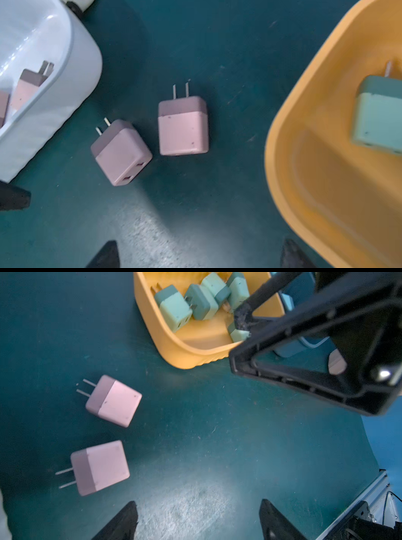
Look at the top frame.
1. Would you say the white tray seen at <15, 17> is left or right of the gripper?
Left, no doubt.
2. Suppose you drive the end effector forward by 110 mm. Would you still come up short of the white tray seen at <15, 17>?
yes
